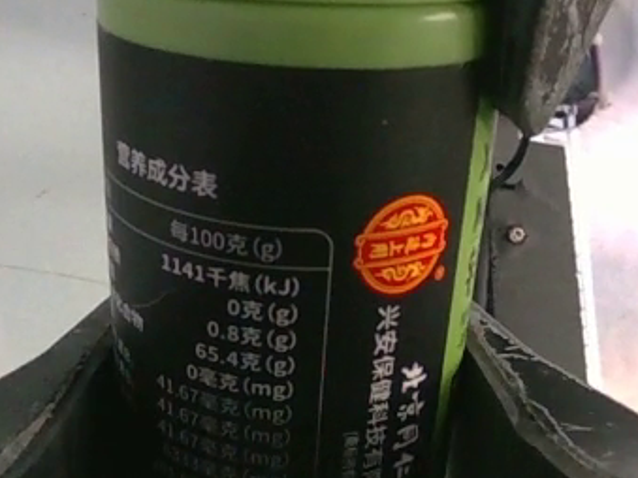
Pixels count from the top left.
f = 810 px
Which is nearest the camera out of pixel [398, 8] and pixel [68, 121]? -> Looks like pixel [398, 8].
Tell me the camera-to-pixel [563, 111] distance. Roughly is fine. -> The depth is 53 centimeters.
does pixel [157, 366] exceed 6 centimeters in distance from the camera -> yes
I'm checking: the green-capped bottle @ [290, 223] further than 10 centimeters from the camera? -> no
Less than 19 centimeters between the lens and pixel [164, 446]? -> yes
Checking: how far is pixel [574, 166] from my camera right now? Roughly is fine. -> Roughly 52 centimeters from the viewpoint.
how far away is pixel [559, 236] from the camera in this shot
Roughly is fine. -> About 49 centimeters from the camera.
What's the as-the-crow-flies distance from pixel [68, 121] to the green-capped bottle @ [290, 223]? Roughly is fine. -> About 36 centimeters, straight-line.
